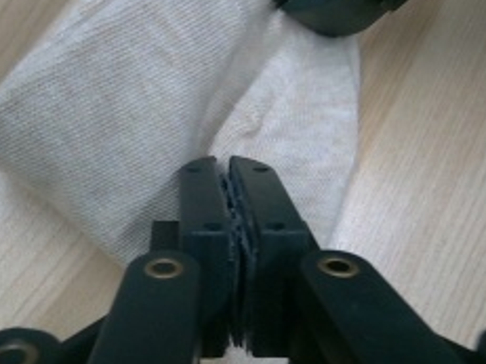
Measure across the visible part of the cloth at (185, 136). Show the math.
Physical size ≈ 6.7 cm
Endpoints: (101, 245), (280, 13)
Size in the image = √((280 - 101)² + (245 - 13)²) = 293 px
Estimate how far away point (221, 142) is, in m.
0.104
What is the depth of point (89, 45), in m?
0.080
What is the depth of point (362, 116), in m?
0.132
